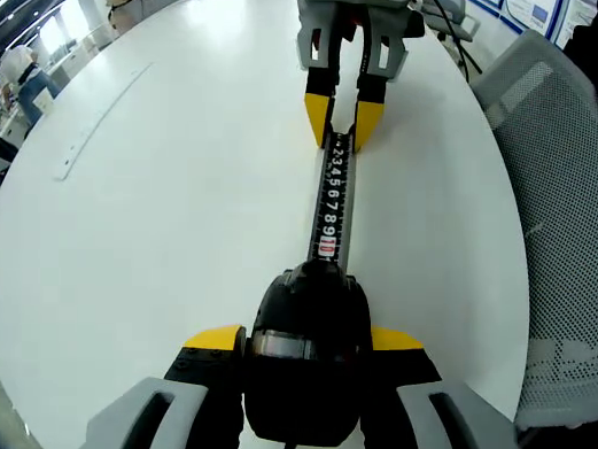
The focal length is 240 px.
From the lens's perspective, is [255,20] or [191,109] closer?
[191,109]

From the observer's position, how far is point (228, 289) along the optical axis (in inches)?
6.53

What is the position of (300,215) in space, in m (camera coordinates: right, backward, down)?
(0.001, -0.187, -0.007)

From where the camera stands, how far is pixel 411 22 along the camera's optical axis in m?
0.124

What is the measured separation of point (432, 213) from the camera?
0.596 feet

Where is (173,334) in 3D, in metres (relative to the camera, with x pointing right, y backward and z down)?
(-0.095, -0.152, 0.082)

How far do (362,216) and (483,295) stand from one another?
4.87 inches

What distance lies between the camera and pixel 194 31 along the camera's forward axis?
1.345 ft

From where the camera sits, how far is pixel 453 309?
14.7 centimetres

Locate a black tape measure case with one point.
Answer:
[305,339]

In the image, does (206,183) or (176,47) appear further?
(176,47)

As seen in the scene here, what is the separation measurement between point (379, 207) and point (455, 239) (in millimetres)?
71

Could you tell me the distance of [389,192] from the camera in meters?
0.192

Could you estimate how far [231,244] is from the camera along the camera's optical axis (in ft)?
0.592

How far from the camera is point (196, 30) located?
411mm

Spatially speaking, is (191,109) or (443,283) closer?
(443,283)

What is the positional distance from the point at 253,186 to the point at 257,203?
0.058 ft

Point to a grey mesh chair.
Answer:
[568, 225]

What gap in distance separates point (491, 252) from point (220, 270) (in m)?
0.226
